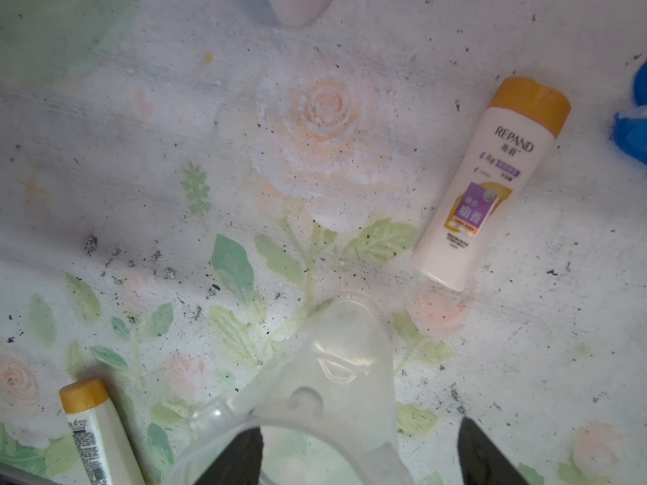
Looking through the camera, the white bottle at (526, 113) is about 17 centimetres away.
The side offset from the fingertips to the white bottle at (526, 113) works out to 10 centimetres right.
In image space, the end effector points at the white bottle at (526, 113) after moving up.
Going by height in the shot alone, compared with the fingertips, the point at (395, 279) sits higher.
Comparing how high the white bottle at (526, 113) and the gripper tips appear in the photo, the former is higher.
